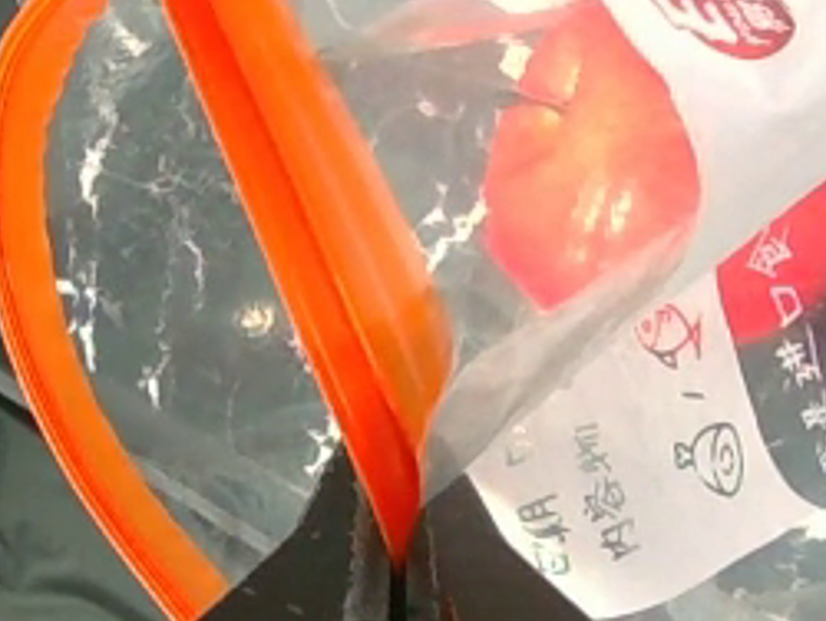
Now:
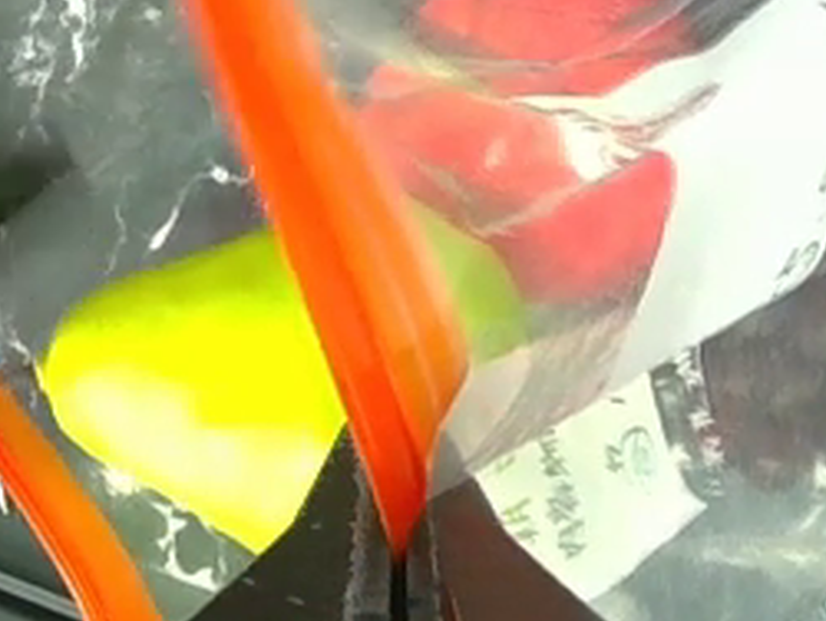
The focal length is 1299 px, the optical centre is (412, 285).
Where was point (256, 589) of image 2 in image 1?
on the gripper
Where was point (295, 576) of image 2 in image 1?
on the gripper
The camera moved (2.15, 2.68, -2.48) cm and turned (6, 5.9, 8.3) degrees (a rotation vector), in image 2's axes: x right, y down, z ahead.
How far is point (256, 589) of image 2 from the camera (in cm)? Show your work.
Same point in image 1: it moves with the camera, so can't triangulate
Depth by eye ≈ 9.6 cm
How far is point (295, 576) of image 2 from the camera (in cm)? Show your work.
Same point in image 1: it moves with the camera, so can't triangulate
Depth by eye ≈ 9.8 cm
